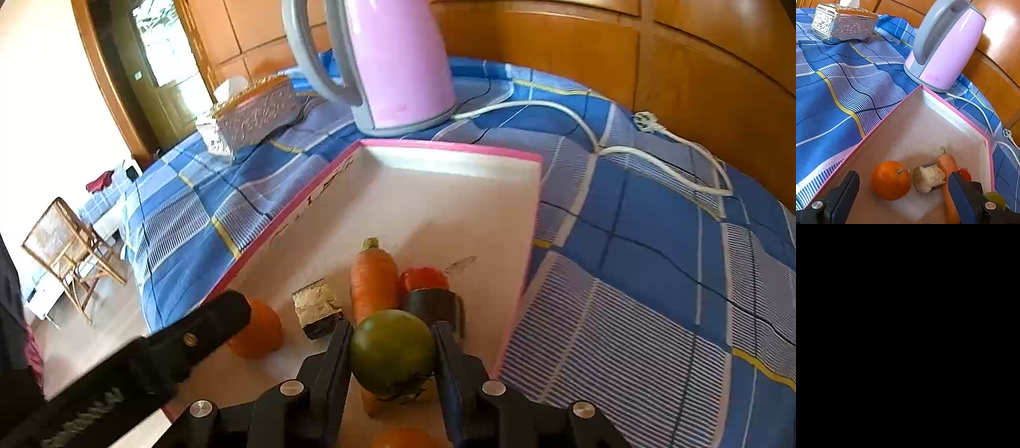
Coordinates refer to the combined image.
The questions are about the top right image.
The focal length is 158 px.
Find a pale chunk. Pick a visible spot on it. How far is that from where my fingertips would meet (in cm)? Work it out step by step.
Where the fingertips would meet: at (902, 171), depth ≈ 13.1 cm
Pale chunk: at (928, 178), depth ≈ 16.2 cm
Forward = object depth − fingertip depth = 16.2 − 13.1 = 3.1 cm
Right of the fingertips ≈ 2.7 cm
Down from the fingertips ≈ 1.6 cm
Distance = √(forward² + right² + down²) = √(3.1² + 2.7² + 1.6²) = 4.4 cm
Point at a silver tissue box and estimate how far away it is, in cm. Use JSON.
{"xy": [844, 22], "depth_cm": 31.5}
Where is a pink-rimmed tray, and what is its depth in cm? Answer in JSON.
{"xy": [920, 119], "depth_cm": 27.5}
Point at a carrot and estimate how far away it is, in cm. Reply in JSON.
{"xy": [951, 210], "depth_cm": 16.1}
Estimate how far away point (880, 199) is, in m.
0.147
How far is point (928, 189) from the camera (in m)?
0.160
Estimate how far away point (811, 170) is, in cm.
13.1
